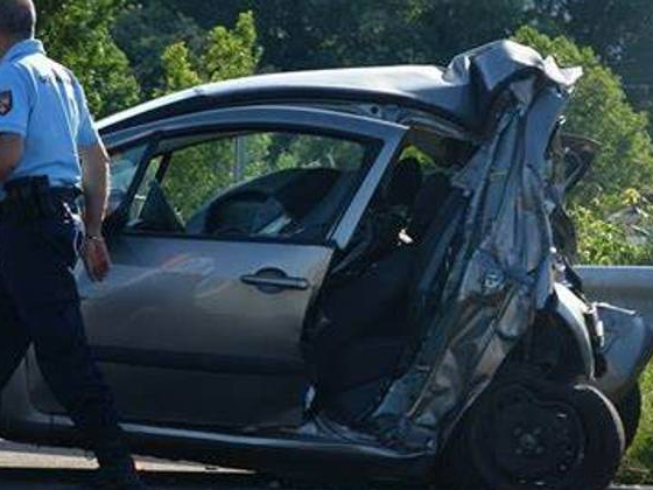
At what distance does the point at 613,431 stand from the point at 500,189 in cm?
100

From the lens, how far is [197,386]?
38.0ft

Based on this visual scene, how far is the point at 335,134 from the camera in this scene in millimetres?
11903

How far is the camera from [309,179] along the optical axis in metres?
12.1

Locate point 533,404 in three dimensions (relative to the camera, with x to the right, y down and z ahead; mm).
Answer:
(782, 601, 11967)

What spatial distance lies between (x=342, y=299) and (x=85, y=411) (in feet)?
4.82

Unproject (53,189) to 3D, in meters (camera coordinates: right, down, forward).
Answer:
(-0.94, -0.19, 10.89)

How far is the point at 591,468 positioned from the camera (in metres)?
11.9

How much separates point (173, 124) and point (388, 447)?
149cm

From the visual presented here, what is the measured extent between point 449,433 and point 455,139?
1.14m

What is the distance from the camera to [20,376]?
1162 cm

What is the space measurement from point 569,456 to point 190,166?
185 cm

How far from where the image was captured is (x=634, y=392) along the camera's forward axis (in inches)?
514

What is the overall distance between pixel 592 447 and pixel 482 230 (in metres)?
0.93

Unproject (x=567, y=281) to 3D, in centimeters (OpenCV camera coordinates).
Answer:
(96, 15, 1258)

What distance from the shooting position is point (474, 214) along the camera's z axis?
1185cm

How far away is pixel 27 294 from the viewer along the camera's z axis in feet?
35.3

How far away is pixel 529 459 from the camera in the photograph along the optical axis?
39.3ft
